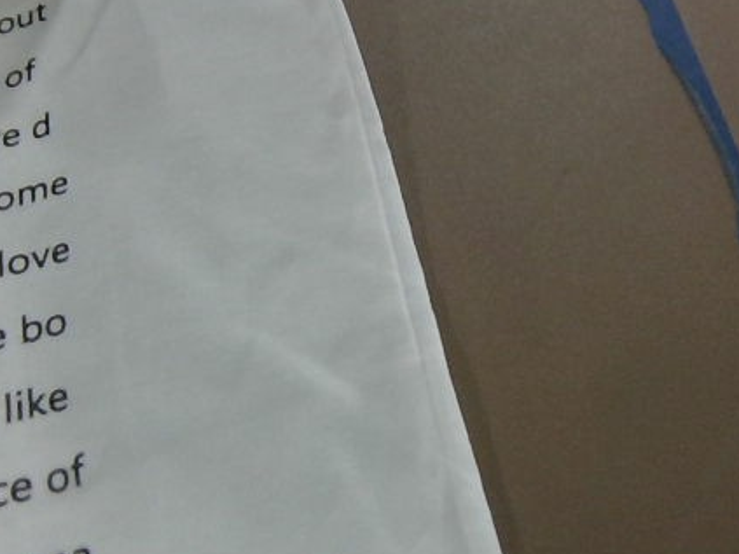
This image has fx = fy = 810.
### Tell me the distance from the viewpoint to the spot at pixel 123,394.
about 239 millimeters

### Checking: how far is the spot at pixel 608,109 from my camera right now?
about 232 millimeters

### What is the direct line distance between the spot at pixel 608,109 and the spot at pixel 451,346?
about 84 millimeters

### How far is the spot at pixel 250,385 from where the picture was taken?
about 230 millimeters

